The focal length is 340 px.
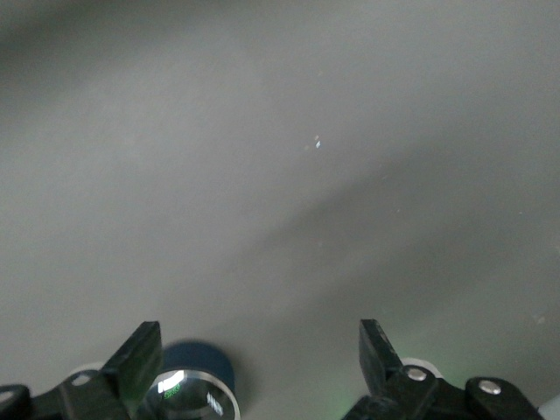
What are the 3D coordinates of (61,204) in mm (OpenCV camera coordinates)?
(-331, -14, 503)

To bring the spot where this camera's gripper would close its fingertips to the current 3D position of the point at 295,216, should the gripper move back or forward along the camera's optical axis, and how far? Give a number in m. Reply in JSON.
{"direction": "forward", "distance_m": 0.397}

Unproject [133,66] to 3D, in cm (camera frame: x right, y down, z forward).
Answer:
(-21.0, -20.8, 47.4)

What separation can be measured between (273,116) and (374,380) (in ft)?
1.467

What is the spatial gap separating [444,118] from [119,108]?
509 mm

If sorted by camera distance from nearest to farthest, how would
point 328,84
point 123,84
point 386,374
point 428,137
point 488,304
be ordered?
point 386,374
point 123,84
point 328,84
point 428,137
point 488,304

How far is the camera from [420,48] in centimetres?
52.5

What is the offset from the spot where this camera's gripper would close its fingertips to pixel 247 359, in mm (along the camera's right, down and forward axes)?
(-54, 201, 447)

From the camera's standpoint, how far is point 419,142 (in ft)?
1.843

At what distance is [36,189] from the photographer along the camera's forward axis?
1.616 ft

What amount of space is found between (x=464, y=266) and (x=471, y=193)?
5.46 inches

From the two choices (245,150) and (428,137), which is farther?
(428,137)

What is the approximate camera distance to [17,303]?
0.526 m

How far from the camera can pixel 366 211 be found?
57.7cm

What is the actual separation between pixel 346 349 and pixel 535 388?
457mm

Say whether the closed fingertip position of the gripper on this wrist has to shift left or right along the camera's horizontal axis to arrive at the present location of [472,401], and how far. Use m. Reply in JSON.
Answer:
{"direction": "right", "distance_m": 0.063}

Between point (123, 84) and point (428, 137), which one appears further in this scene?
point (428, 137)

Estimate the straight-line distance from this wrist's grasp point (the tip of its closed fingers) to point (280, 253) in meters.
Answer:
0.408

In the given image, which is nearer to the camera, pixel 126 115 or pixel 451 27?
pixel 126 115

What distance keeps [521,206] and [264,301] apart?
1.642 feet

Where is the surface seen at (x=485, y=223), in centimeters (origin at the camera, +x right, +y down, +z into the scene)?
(37.1, 1.8, 61.7)

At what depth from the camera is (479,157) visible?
1.918 feet

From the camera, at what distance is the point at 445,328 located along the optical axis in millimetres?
660

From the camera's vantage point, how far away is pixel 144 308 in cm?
56.0

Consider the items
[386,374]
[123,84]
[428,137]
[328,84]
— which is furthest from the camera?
[428,137]

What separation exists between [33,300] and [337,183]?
51.8 centimetres

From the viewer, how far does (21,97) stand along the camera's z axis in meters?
0.463
